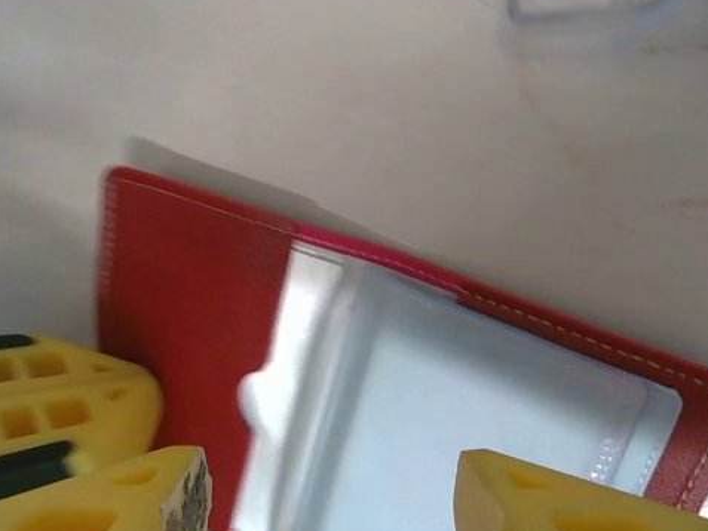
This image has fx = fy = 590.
Q1. distance from camera to the spot at pixel (x=637, y=2)? Round it. Say it as you would aloud.
A1. twelve centimetres

Q2. Could you estimate how far the spot at pixel (x=132, y=22) is from the camera? Round it. Say it as you would aloud.
A2. sixteen centimetres

Q3. I'm wondering how far the spot at pixel (x=132, y=22) is from the spot at pixel (x=227, y=135). Round it. Say it as you would aloud.
A3. four centimetres

Q4. Determine whether the spot at pixel (x=524, y=126) or the spot at pixel (x=192, y=307) is closer to the camera.
A4. the spot at pixel (x=524, y=126)

Q5. distance the spot at pixel (x=563, y=28) and the spot at pixel (x=524, y=126)
Round it. Say it as you would aloud.
A5. two centimetres

Q6. If you stretched a string from the spot at pixel (x=633, y=177) straight to the spot at pixel (x=637, y=2), how long would it be? Round it. Say it as you would aloud.
A6. three centimetres

